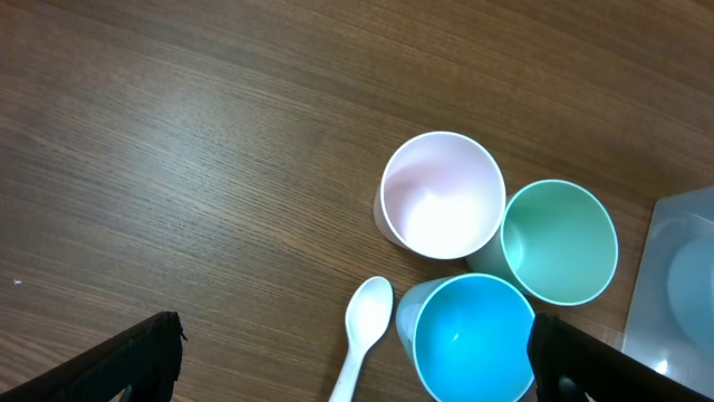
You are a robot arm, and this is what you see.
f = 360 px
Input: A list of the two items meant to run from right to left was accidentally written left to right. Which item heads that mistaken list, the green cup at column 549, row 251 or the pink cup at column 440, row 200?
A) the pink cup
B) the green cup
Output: A)
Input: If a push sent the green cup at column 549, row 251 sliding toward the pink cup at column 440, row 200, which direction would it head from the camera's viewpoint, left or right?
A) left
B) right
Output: A)
